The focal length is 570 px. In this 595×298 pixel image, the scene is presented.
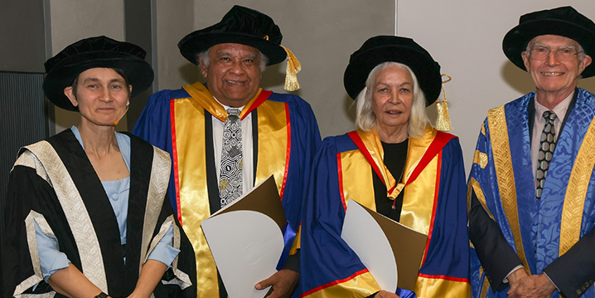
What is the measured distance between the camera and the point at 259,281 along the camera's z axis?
8.81 feet

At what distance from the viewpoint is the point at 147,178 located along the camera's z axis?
7.74ft

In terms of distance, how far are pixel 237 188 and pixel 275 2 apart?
221 cm

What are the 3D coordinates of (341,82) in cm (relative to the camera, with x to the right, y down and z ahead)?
(34, -52, 450)

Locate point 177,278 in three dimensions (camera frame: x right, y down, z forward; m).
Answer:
(-0.52, 0.56, 2.46)

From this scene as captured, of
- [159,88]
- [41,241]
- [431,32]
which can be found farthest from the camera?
[159,88]

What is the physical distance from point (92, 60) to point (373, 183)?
52.3 inches

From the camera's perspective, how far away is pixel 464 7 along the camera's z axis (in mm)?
3842

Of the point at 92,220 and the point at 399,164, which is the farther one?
the point at 399,164

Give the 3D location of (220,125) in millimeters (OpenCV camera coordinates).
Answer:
(-404, -121, 2984)

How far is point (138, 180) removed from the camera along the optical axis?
7.63ft

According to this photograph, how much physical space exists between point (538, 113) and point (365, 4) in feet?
6.74

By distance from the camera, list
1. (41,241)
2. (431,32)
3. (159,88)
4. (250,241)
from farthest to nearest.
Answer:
1. (159,88)
2. (431,32)
3. (250,241)
4. (41,241)

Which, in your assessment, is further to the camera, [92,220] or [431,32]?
[431,32]

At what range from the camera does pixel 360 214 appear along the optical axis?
2.42m

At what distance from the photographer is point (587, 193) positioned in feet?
8.13

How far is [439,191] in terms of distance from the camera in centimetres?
264

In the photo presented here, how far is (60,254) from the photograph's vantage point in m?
2.11

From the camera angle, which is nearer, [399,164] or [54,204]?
[54,204]

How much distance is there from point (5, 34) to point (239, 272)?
5.75 feet

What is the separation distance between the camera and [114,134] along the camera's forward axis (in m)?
2.44

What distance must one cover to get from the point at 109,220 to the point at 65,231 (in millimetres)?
161

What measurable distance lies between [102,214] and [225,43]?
1134mm
